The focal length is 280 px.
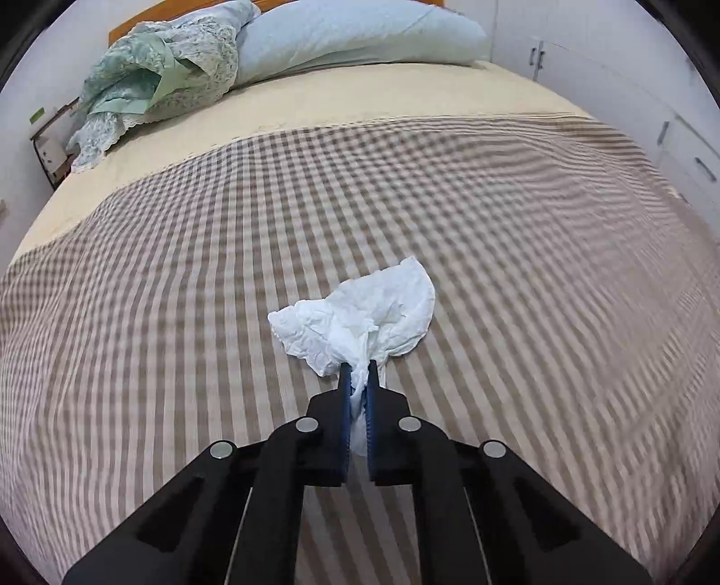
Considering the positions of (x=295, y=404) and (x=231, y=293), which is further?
(x=231, y=293)

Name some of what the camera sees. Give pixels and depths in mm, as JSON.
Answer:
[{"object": "crumpled white tissue", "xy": [360, 322], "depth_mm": 120}, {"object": "checked bedspread", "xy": [179, 315], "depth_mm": 129}]

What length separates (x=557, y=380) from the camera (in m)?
0.11

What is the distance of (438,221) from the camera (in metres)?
0.17

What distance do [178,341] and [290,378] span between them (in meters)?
0.06

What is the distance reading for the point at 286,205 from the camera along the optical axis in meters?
0.18

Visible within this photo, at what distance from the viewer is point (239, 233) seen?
0.543 ft

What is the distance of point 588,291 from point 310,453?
18.8 centimetres

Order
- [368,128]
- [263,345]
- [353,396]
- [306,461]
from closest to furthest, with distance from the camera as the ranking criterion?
[306,461]
[353,396]
[263,345]
[368,128]

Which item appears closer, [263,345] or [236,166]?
[263,345]

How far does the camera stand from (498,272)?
0.15 metres

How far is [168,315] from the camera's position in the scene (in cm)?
12.9

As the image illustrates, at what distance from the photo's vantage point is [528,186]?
20.0cm

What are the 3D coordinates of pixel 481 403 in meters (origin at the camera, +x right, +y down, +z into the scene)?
(0.054, 0.043, 0.105)

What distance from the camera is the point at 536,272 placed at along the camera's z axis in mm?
146

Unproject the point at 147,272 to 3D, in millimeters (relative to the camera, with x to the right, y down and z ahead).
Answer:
(-142, -21, 148)

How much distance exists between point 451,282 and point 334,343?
72 mm

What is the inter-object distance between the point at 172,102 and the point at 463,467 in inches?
28.87
